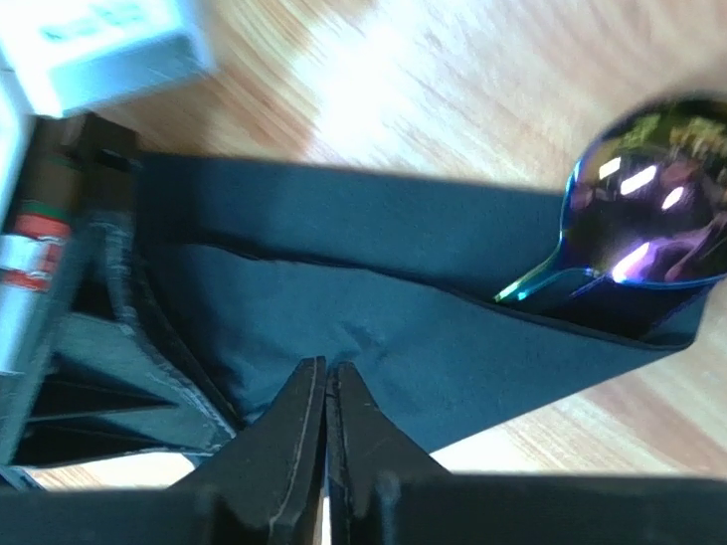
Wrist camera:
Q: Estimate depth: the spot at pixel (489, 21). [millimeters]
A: 148 millimeters
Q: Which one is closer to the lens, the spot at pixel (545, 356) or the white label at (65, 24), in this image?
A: the white label at (65, 24)
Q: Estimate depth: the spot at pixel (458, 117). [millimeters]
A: 160 millimeters
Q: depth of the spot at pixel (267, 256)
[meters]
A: 0.201 meters
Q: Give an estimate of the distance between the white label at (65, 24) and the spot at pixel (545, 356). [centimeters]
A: 13.7 centimeters
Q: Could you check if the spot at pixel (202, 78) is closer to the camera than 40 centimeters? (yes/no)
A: yes
